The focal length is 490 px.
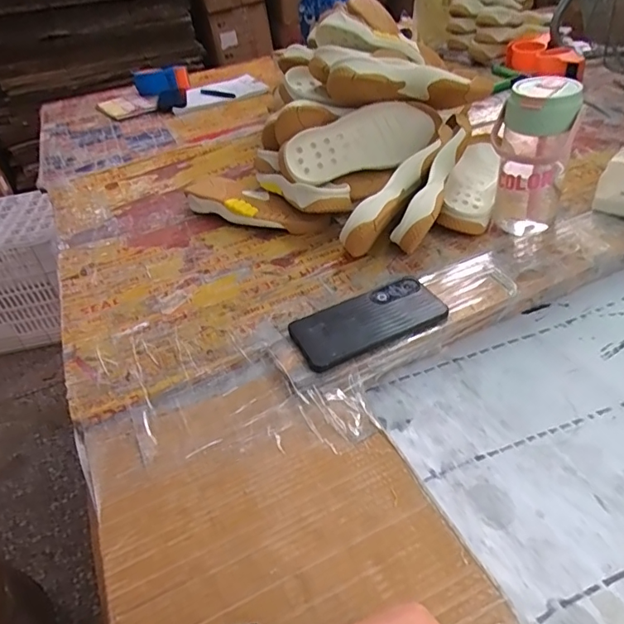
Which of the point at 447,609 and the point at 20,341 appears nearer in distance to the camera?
the point at 447,609

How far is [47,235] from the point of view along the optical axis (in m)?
1.574

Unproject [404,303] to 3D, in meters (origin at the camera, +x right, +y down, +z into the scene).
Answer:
(0.105, -0.010, 0.561)

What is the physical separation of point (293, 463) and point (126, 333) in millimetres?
286

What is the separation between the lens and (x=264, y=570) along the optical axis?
0.377 meters

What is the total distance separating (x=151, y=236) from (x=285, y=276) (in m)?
0.260

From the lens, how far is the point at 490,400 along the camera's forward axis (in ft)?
1.726

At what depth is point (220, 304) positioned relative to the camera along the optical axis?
0.625 metres

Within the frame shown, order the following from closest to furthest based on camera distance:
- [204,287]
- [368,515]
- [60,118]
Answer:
[368,515]
[204,287]
[60,118]

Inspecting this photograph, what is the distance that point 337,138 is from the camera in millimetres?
754

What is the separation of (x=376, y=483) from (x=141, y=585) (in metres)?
0.201

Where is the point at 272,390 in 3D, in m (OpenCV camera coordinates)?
(-0.040, 0.080, 0.506)

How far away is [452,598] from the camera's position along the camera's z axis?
1.141 ft

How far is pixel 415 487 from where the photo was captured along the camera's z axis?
41.1 centimetres

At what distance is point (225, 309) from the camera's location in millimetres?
618

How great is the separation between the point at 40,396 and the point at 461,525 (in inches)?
59.78

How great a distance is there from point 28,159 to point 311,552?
2542 millimetres

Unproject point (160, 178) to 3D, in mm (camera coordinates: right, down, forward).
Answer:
(-297, -262, 967)

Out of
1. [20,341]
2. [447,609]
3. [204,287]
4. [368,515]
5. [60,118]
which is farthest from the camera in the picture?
[20,341]

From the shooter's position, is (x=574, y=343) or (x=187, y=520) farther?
(x=574, y=343)

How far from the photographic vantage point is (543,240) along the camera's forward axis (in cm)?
64.2

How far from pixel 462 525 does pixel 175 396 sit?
30.7 cm

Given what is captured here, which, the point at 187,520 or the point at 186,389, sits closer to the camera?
the point at 187,520
